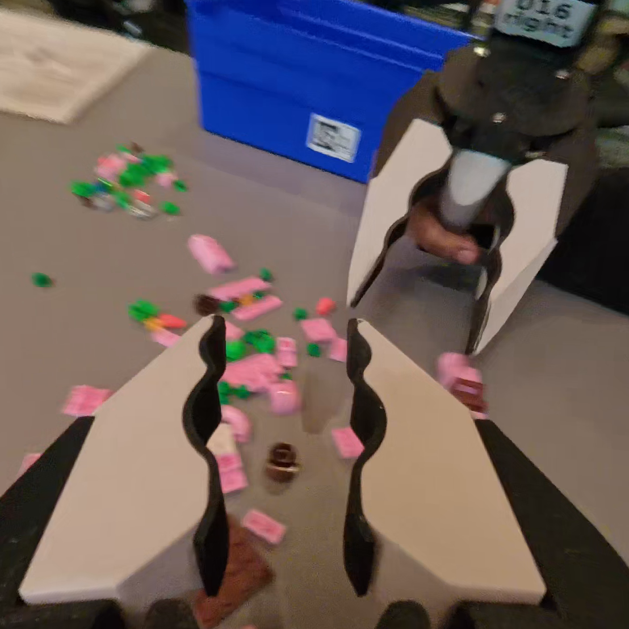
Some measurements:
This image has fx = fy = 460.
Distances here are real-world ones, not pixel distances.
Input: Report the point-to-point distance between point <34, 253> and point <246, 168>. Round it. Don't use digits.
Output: Twenty-one centimetres.
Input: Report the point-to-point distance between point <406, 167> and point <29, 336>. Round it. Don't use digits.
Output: Twenty-one centimetres.
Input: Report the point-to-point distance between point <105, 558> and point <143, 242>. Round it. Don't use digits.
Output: Twenty-eight centimetres.
